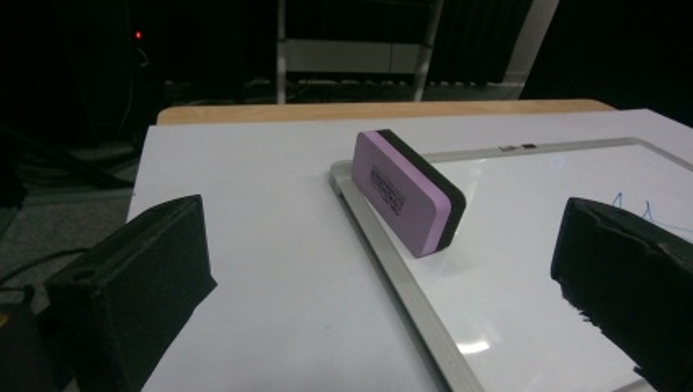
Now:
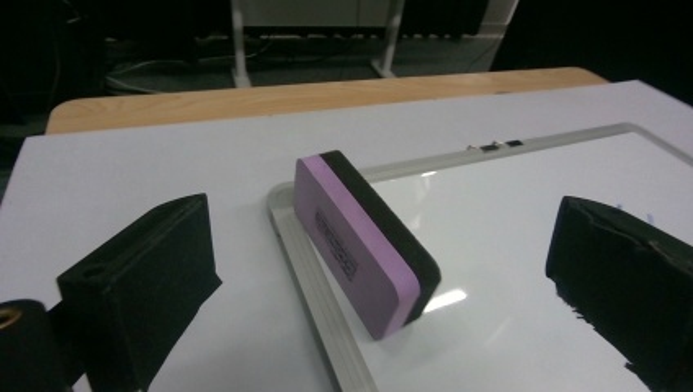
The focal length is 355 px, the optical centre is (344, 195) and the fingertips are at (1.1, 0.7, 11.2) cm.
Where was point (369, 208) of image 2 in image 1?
[413, 161]
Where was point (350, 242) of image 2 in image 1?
[399, 182]
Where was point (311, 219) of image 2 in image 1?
[366, 178]
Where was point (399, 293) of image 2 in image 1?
[436, 206]
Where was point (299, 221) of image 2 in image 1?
[355, 184]
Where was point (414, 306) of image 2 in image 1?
[446, 225]
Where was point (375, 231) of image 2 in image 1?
[418, 173]
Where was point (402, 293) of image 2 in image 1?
[439, 207]
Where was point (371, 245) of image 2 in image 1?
[416, 180]
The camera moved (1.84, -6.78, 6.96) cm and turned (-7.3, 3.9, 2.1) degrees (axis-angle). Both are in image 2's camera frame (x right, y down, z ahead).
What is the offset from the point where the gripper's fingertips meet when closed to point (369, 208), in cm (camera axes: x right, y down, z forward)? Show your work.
Match in image 1: (413, 161)
Lens distortion: small
With the camera's turn undone = (413, 161) rotated by (7.3, -3.9, -2.1) degrees = (387, 113)
Shift in y = 113 - 208 = -95 px
Pixels from centre = 113 - 195 = -82 px
Depth = (focal length * move down - pixels from centre * move ahead) / shift = (355 * (-6.78) - (-82) * 6.96) / (-95) = (-2406.9 - (-570.72)) / (-95) = -1836.18 / (-95) = 19.3 cm
Right of the camera = (x - centre x) * depth / focal length = (369 - 344) * 19.3 / 355 = 1.4 cm
Down from the camera = (y - centre y) * depth / focal length = (208 - 195) * 19.3 / 355 = 0.7 cm
From the fingertips = (right, down, depth) - fingertips = (1.4, 0.7, 19.3) - (1.1, 0.7, 11.2) = (0.3, 0.0, 8.1) cm
Is that point where the fingertips would close? no
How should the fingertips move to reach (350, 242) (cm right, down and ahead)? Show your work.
Match in image 1: (399, 182)
Lens distortion: small
With the camera's turn undone = (399, 182) rotated by (7.3, -3.9, -2.1) degrees = (374, 135)
Shift in y = 135 - 242 = -107 px
Pixels from centre = 135 - 195 = -60 px
Depth = (focal length * move down - pixels from centre * move ahead) / shift = (355 * (-6.78) - (-60) * 6.96) / (-107) = (-2406.9 - (-417.6)) / (-107) = -1989.3 / (-107) = 18.6 cm
Right of the camera = (x - centre x) * depth / focal length = (350 - 344) * 18.6 / 355 = 0.3 cm
Down from the camera = (y - centre y) * depth / focal length = (242 - 195) * 18.6 / 355 = 2.5 cm
From the fingertips = (right, down, depth) - fingertips = (0.3, 2.5, 18.6) - (1.1, 0.7, 11.2) = (-0.8, 1.8, 7.4) cm
Is that point where the fingertips would close? no
